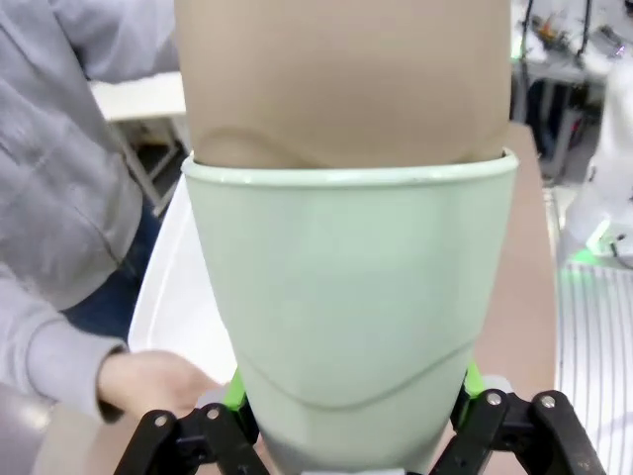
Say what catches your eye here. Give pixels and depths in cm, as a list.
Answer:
- mint cup (346, 298): 6.1 cm

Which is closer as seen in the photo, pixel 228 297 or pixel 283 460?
pixel 228 297

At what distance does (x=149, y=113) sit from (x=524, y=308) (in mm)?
1226

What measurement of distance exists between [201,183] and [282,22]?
3.1 cm

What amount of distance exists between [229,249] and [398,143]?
0.115 ft

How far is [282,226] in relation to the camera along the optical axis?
0.188ft

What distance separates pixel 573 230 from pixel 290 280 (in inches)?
33.35

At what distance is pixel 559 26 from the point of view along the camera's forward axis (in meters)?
1.717

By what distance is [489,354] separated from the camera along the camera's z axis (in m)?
0.425

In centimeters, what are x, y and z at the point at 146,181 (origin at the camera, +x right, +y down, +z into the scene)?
(-106.2, -38.8, 204.4)

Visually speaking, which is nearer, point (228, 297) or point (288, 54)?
point (288, 54)

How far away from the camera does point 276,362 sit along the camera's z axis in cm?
7.4

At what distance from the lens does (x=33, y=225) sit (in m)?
0.477

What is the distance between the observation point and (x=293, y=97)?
0.170 feet

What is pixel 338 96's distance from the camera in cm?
5.1

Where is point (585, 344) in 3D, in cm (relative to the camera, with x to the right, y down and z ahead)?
(50.3, 19.0, 52.5)

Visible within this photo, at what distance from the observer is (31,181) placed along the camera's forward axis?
45.9 cm

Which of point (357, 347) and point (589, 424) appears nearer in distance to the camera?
point (357, 347)
